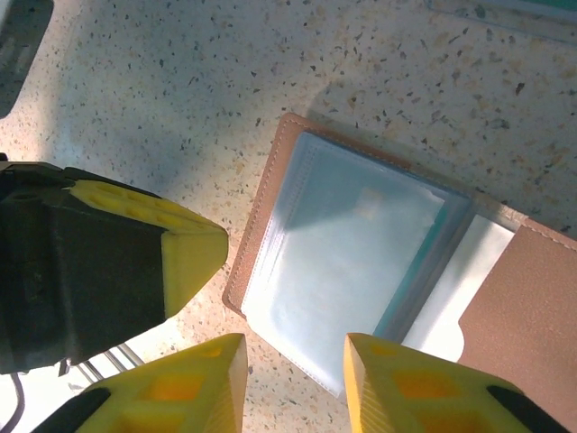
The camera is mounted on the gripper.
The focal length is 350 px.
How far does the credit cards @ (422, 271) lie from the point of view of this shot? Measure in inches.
4.9 inches
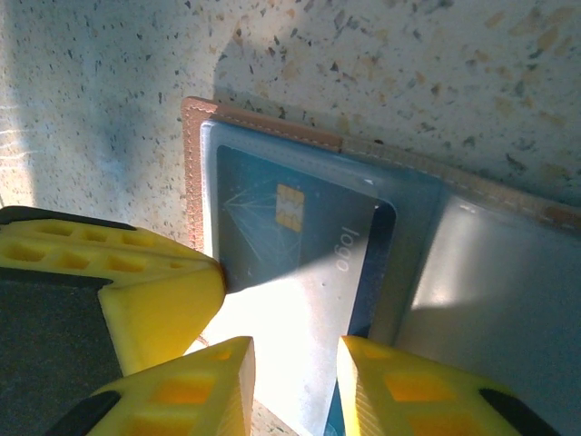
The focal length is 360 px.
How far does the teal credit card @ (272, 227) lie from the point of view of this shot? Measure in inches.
3.7 inches
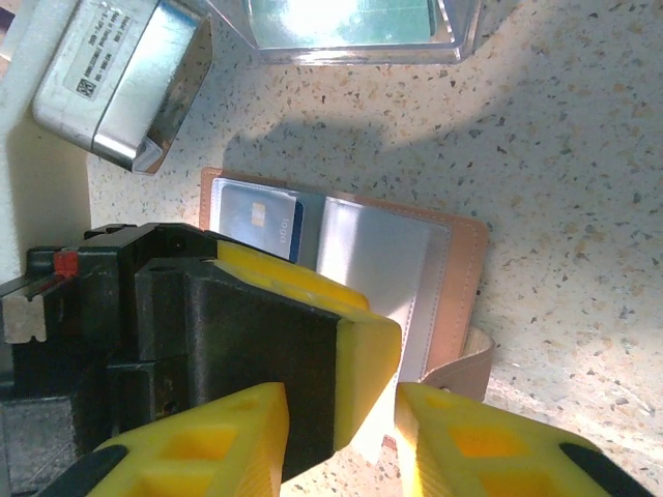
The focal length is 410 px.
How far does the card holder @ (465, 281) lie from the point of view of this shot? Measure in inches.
6.2 inches
